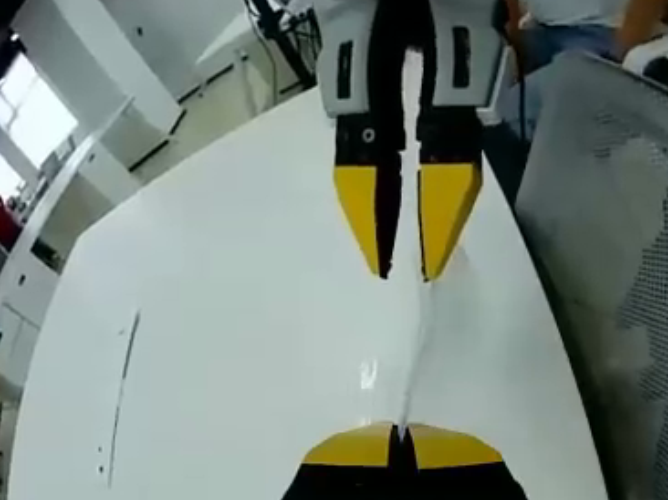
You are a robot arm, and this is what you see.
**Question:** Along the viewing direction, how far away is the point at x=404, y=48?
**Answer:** ~0.159 metres

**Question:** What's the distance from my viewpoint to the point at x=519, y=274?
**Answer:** ~0.304 metres

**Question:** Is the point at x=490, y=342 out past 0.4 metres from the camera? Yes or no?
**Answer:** No

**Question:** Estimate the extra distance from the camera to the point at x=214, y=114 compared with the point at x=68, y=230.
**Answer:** ~1.033 metres

